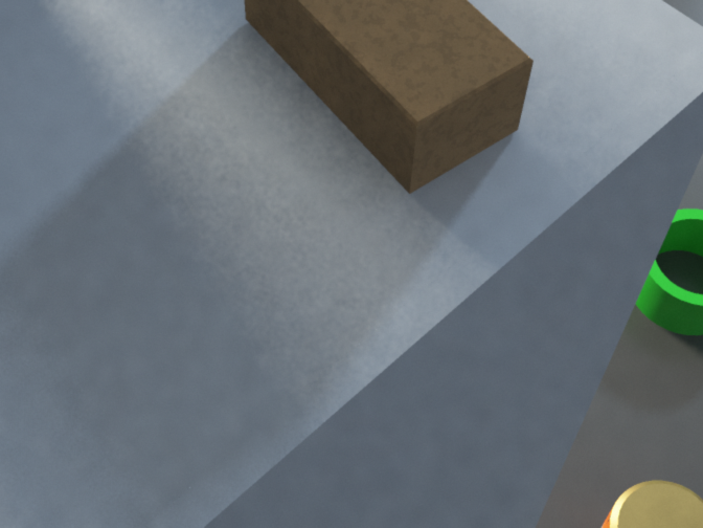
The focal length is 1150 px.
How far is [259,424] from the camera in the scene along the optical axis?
276mm

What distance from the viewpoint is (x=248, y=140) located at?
12.75 inches

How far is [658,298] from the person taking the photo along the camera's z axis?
954 millimetres

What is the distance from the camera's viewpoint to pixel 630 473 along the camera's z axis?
2.970 feet

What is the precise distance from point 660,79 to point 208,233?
141 mm

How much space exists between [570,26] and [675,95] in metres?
0.04

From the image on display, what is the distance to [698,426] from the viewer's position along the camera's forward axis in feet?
3.05

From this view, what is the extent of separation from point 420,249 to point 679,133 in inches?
3.85

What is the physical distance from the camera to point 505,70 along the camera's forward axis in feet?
0.99

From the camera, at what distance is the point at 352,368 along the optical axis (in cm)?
28.5

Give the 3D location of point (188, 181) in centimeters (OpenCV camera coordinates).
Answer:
(-4.5, -2.3, 31.5)

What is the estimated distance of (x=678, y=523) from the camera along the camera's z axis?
2.521 feet

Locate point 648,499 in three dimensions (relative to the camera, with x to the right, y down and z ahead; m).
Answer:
(0.199, 0.158, 0.777)

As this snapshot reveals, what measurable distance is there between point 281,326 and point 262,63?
3.54 inches

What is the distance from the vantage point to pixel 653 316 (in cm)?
97.6

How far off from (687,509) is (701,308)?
21.7 cm

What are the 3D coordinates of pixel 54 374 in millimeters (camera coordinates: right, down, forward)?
(-73, 27, 282)

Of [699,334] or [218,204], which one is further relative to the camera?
[699,334]

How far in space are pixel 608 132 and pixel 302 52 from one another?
0.294 ft
